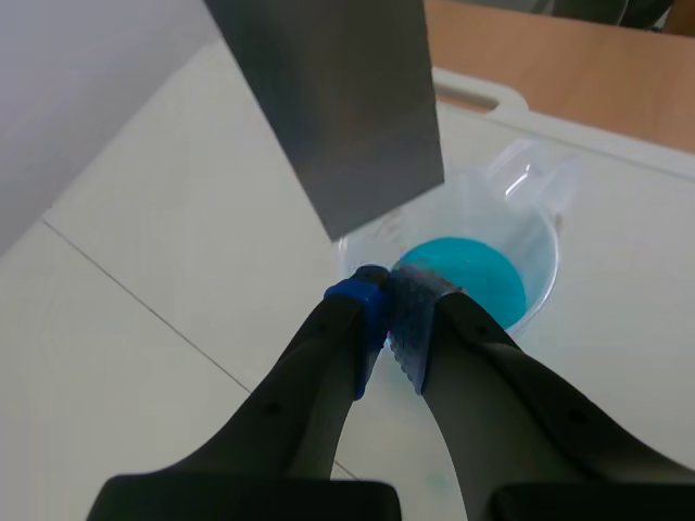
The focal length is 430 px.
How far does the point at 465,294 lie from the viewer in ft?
0.35

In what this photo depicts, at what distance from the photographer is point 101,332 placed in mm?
321

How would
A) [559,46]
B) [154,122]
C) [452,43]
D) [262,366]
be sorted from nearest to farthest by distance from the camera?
[262,366] → [154,122] → [559,46] → [452,43]

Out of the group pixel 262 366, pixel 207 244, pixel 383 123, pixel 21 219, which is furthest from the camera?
pixel 21 219

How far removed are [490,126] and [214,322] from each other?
9.69 inches

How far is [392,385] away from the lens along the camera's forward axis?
0.25m

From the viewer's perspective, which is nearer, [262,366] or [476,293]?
[476,293]

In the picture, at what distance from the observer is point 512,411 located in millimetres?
74

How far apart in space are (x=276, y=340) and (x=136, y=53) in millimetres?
472

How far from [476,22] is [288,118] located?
0.72 meters

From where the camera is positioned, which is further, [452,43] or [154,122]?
[452,43]

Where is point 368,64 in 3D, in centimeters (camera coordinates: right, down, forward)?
(0.4, -4.9, 10.1)

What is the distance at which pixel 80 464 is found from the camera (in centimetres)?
27.8

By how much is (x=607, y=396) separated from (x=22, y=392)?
0.39 meters

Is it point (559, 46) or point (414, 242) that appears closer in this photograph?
point (414, 242)

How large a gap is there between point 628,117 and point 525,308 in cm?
47.2

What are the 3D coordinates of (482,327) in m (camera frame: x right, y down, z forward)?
(0.029, 0.013, 0.095)

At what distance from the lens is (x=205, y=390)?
27.8 centimetres

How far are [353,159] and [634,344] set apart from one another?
0.19 meters

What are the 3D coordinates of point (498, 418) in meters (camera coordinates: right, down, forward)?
(0.027, 0.027, 0.078)

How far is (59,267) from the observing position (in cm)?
36.3

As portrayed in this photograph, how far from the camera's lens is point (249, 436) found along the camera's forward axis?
6.4 centimetres

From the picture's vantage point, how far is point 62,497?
0.27m
